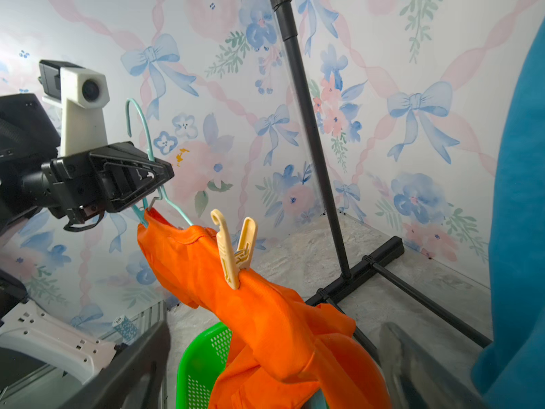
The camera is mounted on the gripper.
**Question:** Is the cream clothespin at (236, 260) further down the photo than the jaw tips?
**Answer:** no

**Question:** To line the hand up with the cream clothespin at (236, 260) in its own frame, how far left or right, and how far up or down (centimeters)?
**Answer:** left: 3.4 centimeters; down: 3.0 centimeters

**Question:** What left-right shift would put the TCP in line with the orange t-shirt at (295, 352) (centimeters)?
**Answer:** right: 1.0 centimeters

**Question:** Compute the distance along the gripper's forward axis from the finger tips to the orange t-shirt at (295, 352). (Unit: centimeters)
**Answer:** 2.8 centimeters

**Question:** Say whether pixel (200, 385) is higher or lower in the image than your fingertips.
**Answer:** lower

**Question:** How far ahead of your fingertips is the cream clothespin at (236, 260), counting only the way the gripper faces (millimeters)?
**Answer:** 82 millimeters

